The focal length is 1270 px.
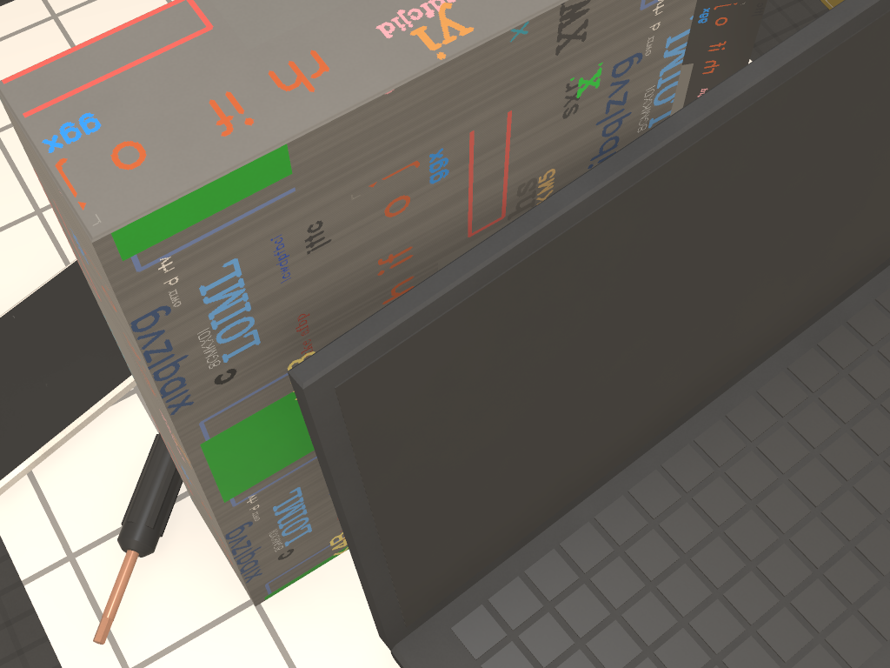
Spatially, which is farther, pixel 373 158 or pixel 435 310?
pixel 435 310

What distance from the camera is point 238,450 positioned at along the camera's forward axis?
40.6 cm

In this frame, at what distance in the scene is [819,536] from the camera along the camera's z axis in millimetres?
524

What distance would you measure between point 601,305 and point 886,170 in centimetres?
16.2

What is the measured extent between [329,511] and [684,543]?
0.15 metres

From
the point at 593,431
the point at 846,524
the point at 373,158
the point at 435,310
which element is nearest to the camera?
the point at 373,158

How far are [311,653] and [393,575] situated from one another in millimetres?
76

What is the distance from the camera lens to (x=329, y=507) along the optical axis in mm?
487

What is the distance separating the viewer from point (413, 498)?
433 mm

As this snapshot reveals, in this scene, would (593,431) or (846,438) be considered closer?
(593,431)

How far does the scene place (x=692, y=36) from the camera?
458 mm

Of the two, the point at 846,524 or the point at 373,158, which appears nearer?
the point at 373,158

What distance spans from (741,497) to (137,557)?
256 millimetres

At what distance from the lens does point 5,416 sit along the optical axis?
1.830ft

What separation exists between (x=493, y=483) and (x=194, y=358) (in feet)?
0.50

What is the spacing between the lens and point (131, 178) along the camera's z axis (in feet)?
0.96

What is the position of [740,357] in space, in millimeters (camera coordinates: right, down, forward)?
(127, 10, 543)

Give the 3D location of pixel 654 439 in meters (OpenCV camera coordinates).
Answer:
(0.090, 0.045, 0.541)

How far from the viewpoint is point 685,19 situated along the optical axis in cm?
36.2

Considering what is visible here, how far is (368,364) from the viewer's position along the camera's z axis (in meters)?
0.36

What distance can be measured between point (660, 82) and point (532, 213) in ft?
0.18

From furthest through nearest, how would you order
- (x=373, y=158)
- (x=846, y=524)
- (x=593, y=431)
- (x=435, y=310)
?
(x=846, y=524), (x=593, y=431), (x=435, y=310), (x=373, y=158)

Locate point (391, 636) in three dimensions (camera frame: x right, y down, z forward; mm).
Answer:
(-21, 118, 495)
